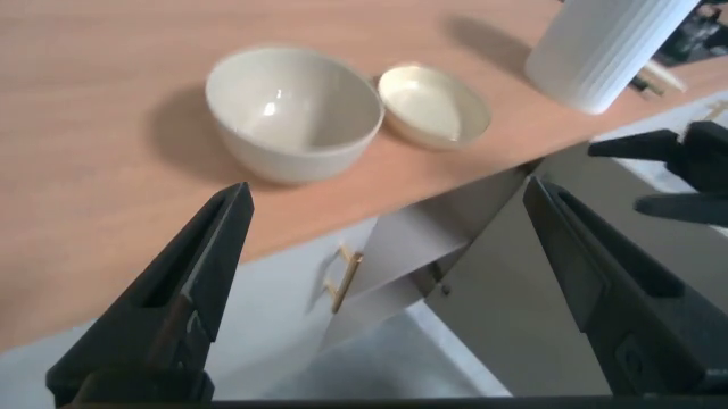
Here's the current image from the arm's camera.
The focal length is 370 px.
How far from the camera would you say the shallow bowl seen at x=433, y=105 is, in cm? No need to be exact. About 41 centimeters
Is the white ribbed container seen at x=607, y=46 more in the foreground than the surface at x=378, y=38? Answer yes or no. Yes
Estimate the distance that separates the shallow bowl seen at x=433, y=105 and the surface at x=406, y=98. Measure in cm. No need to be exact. About 3 centimeters
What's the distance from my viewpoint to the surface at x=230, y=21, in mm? About 413 millimeters
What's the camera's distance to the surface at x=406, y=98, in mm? About 398 millimeters
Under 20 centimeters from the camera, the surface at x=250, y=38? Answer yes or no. No
